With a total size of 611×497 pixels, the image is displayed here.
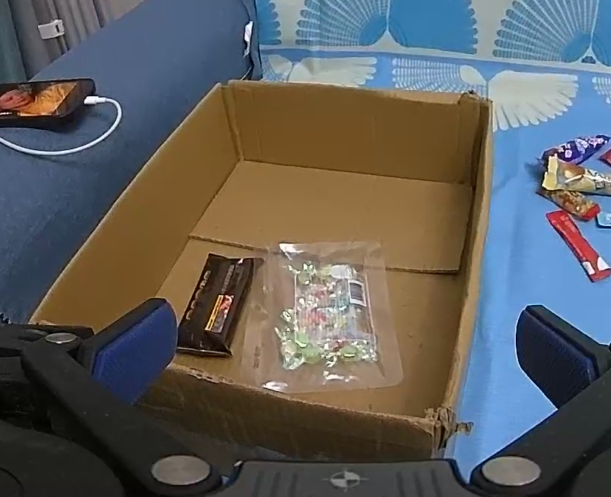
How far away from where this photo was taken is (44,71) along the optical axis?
1.966 feet

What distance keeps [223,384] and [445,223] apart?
0.949 ft

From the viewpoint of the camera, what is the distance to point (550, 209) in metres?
0.55

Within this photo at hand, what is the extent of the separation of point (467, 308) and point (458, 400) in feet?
0.19

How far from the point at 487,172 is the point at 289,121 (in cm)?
24.2

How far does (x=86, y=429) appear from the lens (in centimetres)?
7.0

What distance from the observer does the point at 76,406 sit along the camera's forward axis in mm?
73

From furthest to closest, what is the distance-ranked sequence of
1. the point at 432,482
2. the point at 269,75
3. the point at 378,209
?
1. the point at 269,75
2. the point at 378,209
3. the point at 432,482

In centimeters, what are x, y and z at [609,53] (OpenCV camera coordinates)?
(43.2, -26.8, 67.8)

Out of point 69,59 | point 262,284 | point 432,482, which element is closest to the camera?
point 432,482

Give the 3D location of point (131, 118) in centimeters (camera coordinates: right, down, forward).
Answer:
(-18.5, -13.2, 56.1)

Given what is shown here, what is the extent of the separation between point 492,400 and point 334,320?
5.47 inches

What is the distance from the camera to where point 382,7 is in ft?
2.47

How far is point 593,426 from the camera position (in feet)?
0.21

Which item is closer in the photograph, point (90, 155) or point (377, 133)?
point (90, 155)

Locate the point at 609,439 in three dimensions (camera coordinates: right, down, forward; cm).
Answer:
(4.0, 2.7, 6.6)

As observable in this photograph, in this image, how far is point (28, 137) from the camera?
0.49 m

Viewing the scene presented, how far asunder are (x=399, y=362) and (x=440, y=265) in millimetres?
108

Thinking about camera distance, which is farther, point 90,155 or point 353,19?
point 353,19

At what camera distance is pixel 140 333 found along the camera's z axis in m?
0.12

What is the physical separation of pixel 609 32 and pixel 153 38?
0.62 meters

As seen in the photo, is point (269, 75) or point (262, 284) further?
point (269, 75)

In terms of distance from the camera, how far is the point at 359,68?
799 mm
